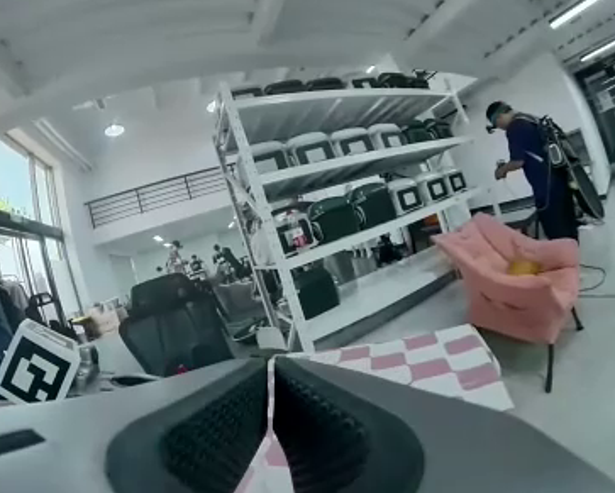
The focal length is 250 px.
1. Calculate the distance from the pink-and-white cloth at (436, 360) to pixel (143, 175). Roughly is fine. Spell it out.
seven hundred forty-nine centimetres
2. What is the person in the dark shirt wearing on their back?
A backpack
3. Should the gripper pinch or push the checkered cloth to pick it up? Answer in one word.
Pinch
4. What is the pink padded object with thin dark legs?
An armchair
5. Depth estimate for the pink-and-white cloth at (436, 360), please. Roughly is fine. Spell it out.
fifty-four centimetres
